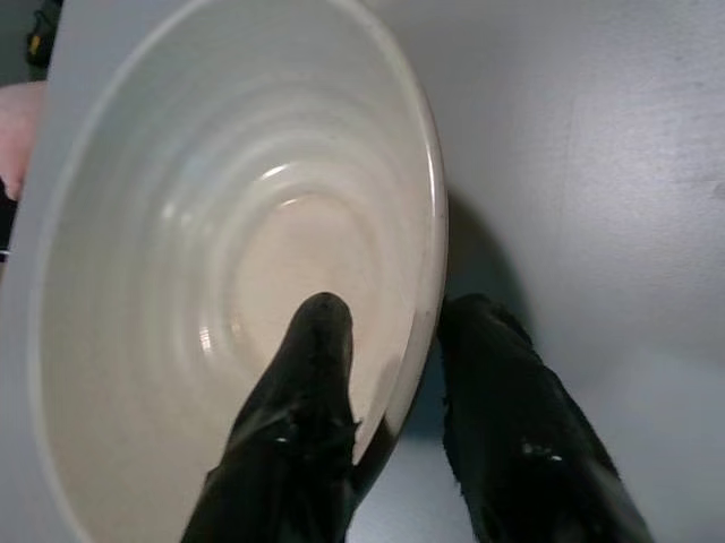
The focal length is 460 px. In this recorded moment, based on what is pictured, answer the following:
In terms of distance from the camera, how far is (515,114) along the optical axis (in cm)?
14.2

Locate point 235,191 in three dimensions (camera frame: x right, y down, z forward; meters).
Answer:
(-0.047, -0.027, 0.168)

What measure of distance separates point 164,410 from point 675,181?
16.9 cm

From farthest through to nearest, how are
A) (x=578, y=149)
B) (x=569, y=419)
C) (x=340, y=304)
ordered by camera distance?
1. (x=578, y=149)
2. (x=340, y=304)
3. (x=569, y=419)

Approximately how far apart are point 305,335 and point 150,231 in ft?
0.408

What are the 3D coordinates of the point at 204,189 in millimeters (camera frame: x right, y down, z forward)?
(-59, -28, 170)

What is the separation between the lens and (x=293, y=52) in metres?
0.133

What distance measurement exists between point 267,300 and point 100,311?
6.6cm

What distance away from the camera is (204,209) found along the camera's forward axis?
0.172 m

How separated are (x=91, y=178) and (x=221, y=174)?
4.8 cm

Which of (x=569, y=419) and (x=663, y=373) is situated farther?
(x=663, y=373)

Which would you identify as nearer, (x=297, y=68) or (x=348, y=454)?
(x=348, y=454)

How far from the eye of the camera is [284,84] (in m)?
0.145

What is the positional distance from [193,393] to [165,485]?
32 millimetres

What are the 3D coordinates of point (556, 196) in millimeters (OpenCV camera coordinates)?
(54, -19, 130)

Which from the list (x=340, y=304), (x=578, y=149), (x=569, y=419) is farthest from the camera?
(x=578, y=149)

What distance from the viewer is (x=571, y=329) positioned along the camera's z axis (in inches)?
4.75

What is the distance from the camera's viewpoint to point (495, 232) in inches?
5.55

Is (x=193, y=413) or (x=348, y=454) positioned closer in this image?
(x=348, y=454)

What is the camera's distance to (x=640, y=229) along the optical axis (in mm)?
115

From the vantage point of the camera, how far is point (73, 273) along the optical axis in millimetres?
171

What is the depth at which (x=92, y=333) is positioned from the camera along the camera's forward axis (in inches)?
6.62

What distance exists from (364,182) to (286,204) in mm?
35
